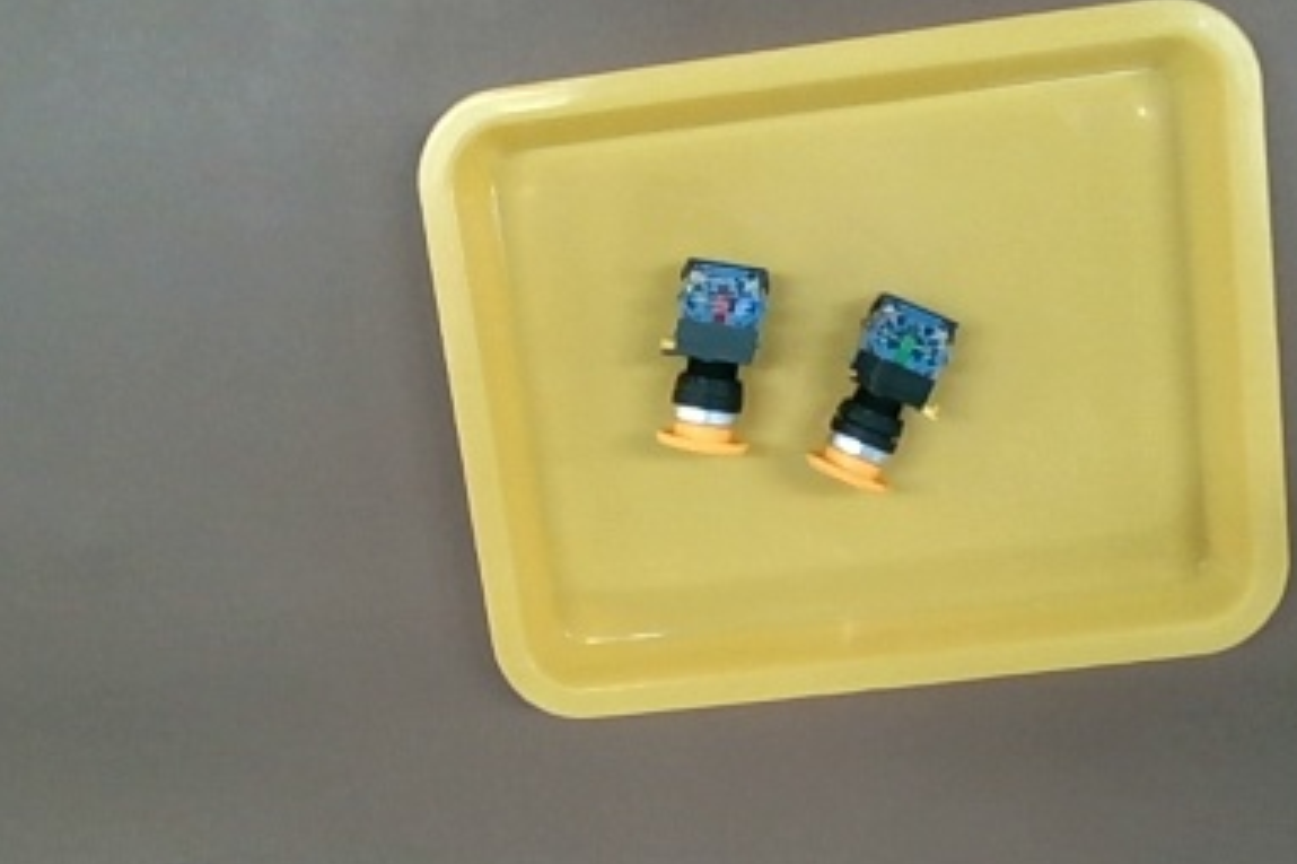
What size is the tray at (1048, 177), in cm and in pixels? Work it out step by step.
True span: about 33.2 cm
Edge pixels: (459, 416), (1272, 314)
Apparent span = sqrt((1272 - 459)^2 + (416 - 314)^2) = 819 px
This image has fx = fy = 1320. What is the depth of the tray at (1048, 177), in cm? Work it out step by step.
Depth = focal length * true span / apparent span = 1320 * 33.2 / 819 = 53.5 cm
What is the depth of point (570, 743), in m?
0.596
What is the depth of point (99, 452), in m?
0.585
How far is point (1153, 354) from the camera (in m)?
0.551
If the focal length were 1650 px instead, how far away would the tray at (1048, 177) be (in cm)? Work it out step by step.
Depth = focal length * true span / apparent span = 1650 * 33.2 / 819 = 66.9 cm
